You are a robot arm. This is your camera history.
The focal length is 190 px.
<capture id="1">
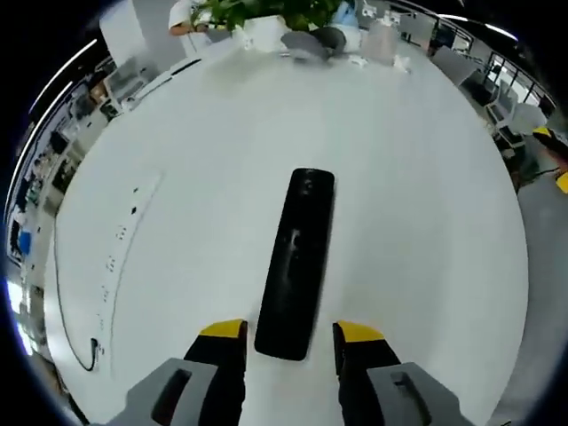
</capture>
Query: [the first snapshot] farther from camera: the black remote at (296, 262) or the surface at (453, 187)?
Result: the surface at (453, 187)
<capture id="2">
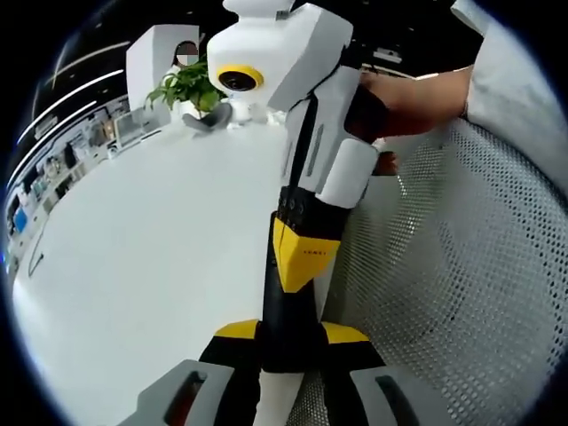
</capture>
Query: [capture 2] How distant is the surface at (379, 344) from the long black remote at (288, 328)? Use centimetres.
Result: 6.5 cm
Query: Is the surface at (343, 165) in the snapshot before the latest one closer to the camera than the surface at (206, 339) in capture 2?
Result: no
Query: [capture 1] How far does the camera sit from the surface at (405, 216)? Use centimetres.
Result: 15.1 cm
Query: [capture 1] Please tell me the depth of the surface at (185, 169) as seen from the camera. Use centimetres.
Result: 18.6 cm
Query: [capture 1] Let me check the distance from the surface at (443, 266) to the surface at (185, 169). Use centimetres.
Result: 29.1 cm
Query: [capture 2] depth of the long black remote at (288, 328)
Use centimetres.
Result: 9.7 cm
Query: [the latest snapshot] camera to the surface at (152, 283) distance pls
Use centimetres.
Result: 13.9 cm
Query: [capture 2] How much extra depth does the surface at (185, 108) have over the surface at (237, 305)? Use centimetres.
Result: 35.2 cm
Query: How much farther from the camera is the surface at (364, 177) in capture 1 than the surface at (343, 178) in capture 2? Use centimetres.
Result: 9.3 cm
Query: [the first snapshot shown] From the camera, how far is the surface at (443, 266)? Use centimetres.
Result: 13.2 cm
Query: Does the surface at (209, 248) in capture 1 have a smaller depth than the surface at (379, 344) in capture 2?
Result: no
